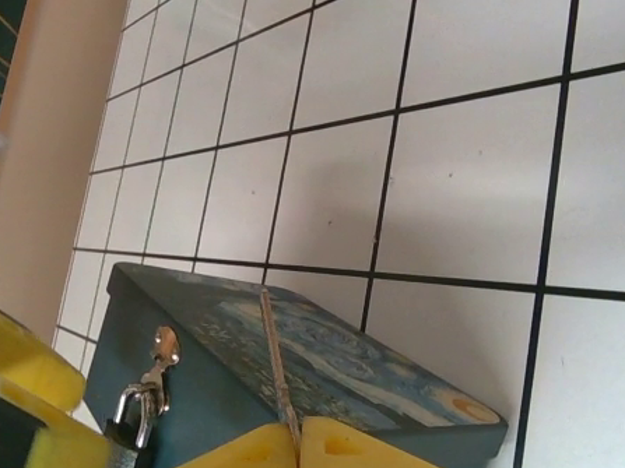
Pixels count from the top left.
Quick sanity check: the spot at pixel (211, 133) more than 0.3 m out from the camera?
1) Yes 2) No
Answer:
1
Is it more than 0.6 m from the camera to the spot at pixel (407, 337)?
1) Yes 2) No
Answer:
2
Tell me the distance between the camera and the spot at pixel (241, 193).
1) 3.183 m 2) 0.854 m 3) 0.442 m 4) 1.649 m
Answer:
3
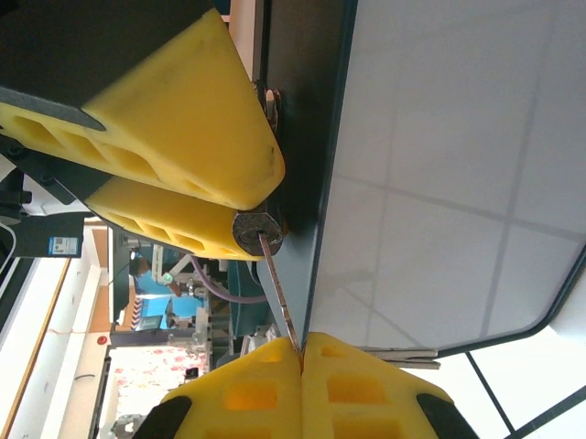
Quick sanity check: the spot at pixel (269, 167) more than 0.12 m out from the camera?
1) No 2) Yes
Answer:
1
Is it more than 0.2 m from the camera to the spot at pixel (249, 187)?
1) No 2) Yes
Answer:
1
Tell me the distance between the camera and the spot at pixel (102, 32).
1) 0.131 m 2) 0.068 m 3) 0.254 m
Answer:
2
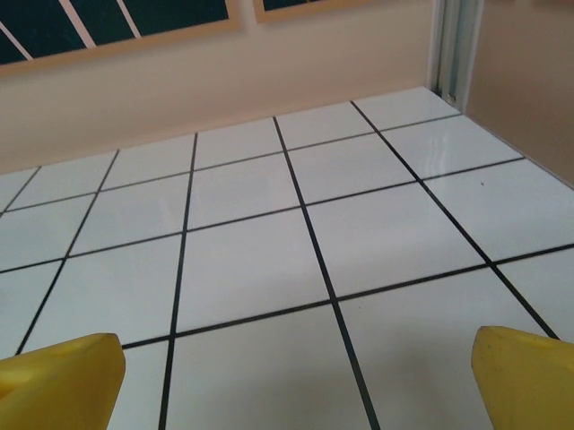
Quick sanity check: the spot at pixel (531, 220) more than 0.1 m out from the camera?
1) No 2) Yes
Answer:
2
Is it more than 0.41 m from the camera to the spot at pixel (355, 249)?
1) No 2) Yes
Answer:
1
Tell me the distance between the camera and the spot at pixel (21, 104).
1) 0.223 m 2) 1.568 m 3) 0.427 m 4) 0.818 m
Answer:
3
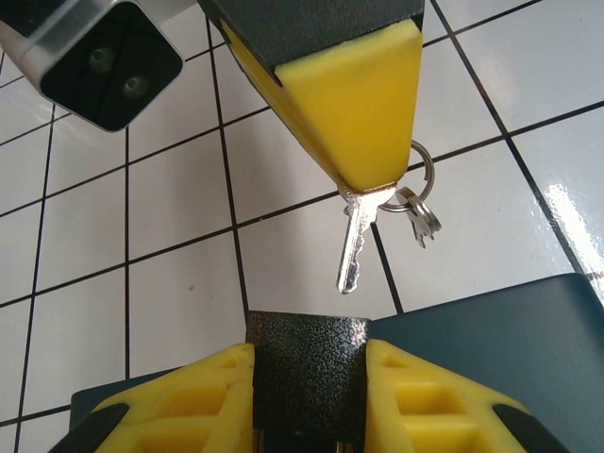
Quick sanity check: the spot at pixel (205, 48) more than 0.7 m out from the camera?
1) No 2) Yes
Answer:
1
Is it more than 0.06 m from the camera to the spot at pixel (367, 217)?
1) No 2) Yes
Answer:
2
Tell me the distance between the camera and the spot at pixel (318, 142).
1) 0.318 m 2) 0.098 m 3) 0.054 m 4) 0.177 m
Answer:
2
